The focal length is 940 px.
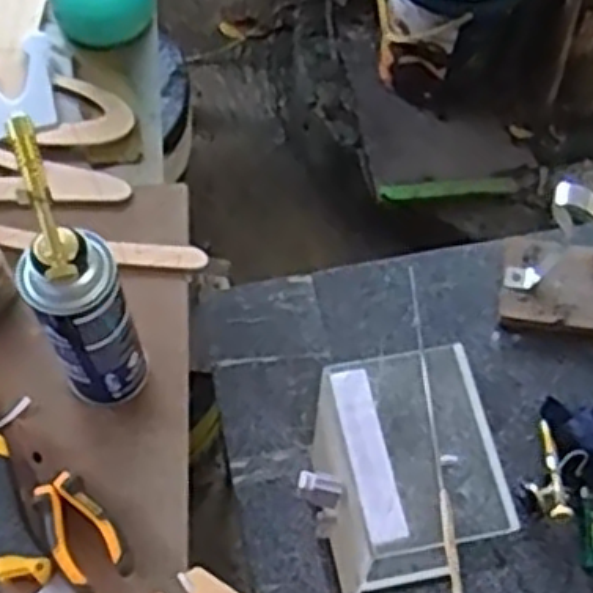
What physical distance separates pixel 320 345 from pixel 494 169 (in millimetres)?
776

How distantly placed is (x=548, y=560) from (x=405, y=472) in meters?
0.269

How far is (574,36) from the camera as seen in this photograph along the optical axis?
1655 millimetres

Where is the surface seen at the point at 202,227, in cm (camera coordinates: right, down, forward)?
(-17.4, -12.6, 175.1)

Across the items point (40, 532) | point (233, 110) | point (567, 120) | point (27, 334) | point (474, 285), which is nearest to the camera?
point (40, 532)

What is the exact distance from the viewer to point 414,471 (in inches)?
28.23

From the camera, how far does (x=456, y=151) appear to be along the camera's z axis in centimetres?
168.2

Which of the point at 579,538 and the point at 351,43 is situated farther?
the point at 351,43

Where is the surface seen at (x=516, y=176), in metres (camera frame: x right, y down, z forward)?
(0.376, -0.202, 1.665)

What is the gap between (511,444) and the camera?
0.948 metres

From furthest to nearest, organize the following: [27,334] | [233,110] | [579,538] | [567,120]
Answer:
[233,110]
[567,120]
[579,538]
[27,334]

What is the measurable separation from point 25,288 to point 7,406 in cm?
16.5

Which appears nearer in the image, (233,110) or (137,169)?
(137,169)

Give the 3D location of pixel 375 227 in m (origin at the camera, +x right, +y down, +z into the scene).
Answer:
(0.139, -0.120, 1.700)

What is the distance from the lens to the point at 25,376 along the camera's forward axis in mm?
779

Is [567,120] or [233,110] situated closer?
[567,120]

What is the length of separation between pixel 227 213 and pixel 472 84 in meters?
0.486

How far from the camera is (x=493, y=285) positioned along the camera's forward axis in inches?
40.95

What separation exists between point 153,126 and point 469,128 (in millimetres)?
909

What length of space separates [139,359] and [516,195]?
41.57 inches

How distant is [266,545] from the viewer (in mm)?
897

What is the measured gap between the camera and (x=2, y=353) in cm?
79.1

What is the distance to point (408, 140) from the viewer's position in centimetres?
169.1
